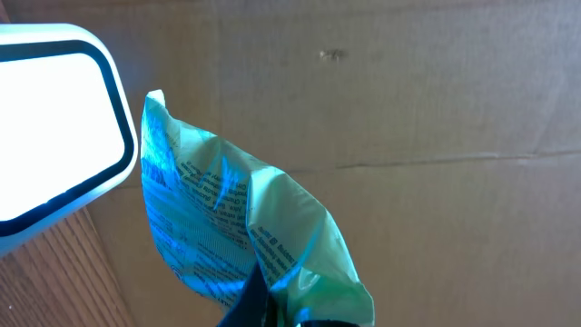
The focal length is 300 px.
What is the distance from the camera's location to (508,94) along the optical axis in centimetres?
25.0

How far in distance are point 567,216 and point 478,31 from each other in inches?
8.53

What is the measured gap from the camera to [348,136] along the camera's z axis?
0.866 feet

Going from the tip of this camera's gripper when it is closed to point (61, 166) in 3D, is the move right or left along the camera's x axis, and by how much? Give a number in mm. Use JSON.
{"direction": "left", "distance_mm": 108}

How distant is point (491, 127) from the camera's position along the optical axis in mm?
261

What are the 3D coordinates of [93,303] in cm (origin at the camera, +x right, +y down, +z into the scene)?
(-17.0, 12.4, 25.5)

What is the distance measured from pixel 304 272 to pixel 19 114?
0.444ft

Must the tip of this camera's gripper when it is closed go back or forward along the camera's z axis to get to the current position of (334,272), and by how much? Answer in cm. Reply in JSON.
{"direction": "back", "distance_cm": 2.3}

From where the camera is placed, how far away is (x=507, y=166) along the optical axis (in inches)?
10.83

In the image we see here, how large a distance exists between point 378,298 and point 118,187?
0.303m

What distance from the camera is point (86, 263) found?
25.1cm

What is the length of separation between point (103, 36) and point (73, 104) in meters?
0.120

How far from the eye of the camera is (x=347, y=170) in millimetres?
277

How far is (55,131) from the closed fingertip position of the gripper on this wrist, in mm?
126

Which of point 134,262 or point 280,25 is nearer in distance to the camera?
point 280,25

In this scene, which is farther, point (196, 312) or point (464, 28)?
point (196, 312)

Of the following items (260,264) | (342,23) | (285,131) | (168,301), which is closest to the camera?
(260,264)

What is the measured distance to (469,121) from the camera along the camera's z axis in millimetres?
259

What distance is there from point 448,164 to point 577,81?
119 millimetres

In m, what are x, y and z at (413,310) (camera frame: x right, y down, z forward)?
(0.150, 0.176, 0.348)

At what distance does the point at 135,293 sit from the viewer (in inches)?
12.52

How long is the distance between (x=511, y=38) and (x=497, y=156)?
102 millimetres

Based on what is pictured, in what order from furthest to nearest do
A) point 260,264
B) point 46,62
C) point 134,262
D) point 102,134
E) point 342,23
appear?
1. point 134,262
2. point 342,23
3. point 102,134
4. point 46,62
5. point 260,264

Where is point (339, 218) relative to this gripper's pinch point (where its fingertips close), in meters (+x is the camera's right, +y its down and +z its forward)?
(0.053, 0.022, 0.202)

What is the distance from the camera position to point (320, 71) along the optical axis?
0.242 metres

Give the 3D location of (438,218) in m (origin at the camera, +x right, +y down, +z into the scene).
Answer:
(0.154, 0.057, 0.298)

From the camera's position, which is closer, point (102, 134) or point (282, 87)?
point (102, 134)
